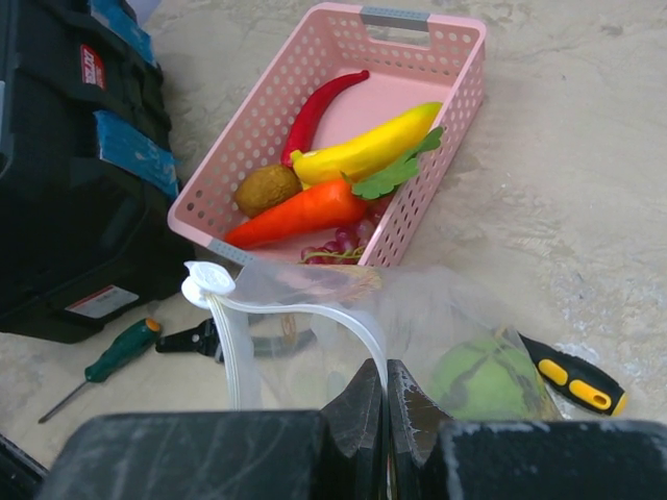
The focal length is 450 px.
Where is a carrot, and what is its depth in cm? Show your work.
Pixel: (301, 211)
Opposite edges: (290, 198), (299, 235)
Span in pixels = sqrt((299 - 290)**2 + (235 - 198)**2) = 38 px
Real span ~ 3.5 cm
Depth = focal length * real span / span in pixels = 450 * 3.5 / 38 = 41.4 cm
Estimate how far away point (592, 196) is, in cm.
40.9
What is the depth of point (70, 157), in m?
0.36
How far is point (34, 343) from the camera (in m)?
0.52
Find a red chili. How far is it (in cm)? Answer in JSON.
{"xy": [317, 104], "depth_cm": 51.7}
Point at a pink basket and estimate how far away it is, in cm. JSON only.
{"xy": [254, 135], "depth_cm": 47.9}
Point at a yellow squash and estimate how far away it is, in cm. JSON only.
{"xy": [369, 149], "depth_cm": 40.9}
